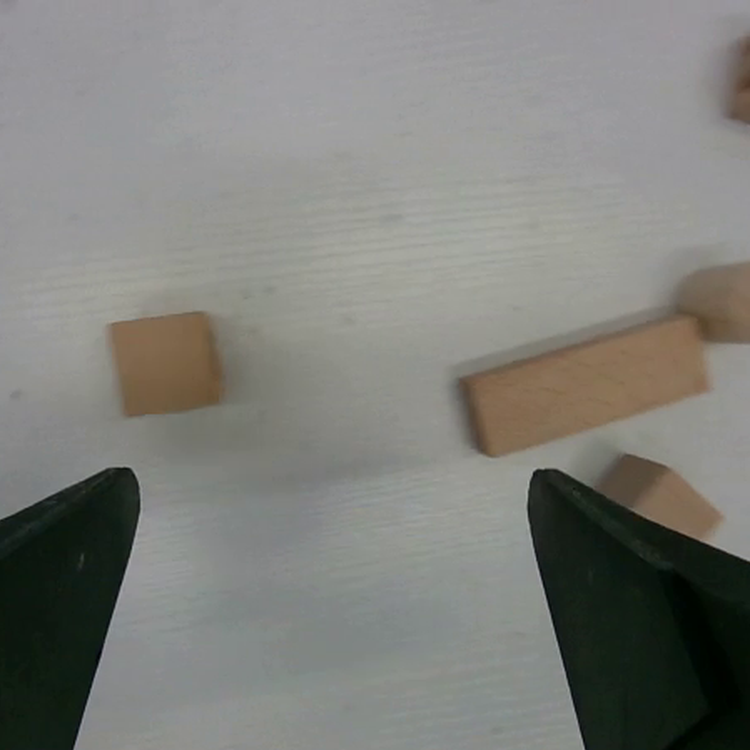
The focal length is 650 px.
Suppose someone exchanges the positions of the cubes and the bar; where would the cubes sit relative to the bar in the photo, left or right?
Right
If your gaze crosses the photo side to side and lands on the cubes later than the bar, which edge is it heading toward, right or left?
Left
